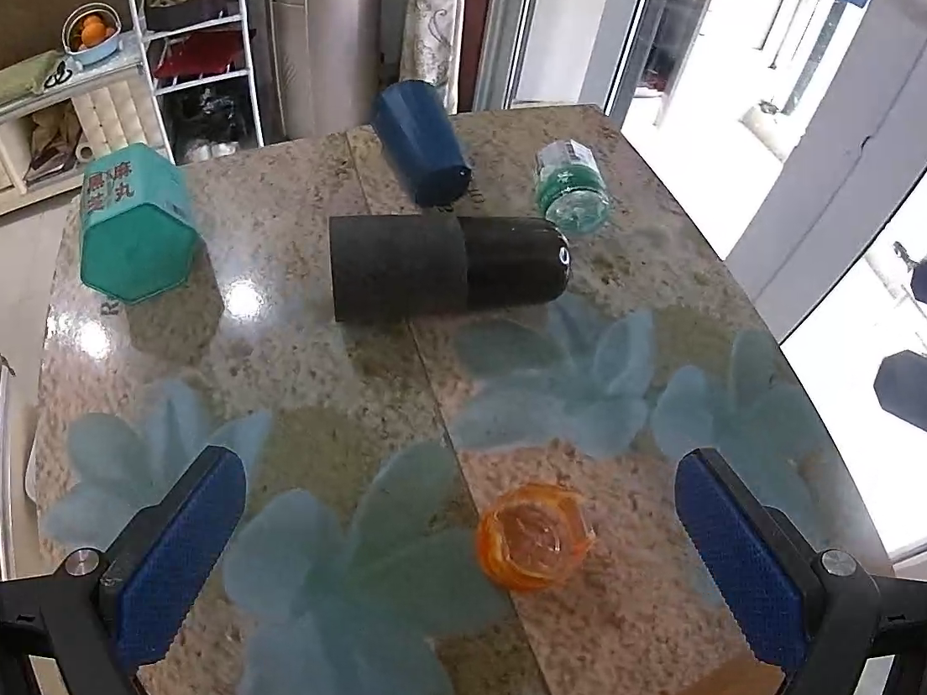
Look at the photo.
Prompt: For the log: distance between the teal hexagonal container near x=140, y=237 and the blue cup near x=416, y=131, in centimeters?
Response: I'd say 25.8 cm.

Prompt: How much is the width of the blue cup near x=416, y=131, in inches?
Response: I'd say 2.6 in.

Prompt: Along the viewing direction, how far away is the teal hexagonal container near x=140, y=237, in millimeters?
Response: Close to 335 mm.

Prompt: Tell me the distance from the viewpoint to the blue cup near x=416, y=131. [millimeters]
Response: Somewhere near 453 mm.

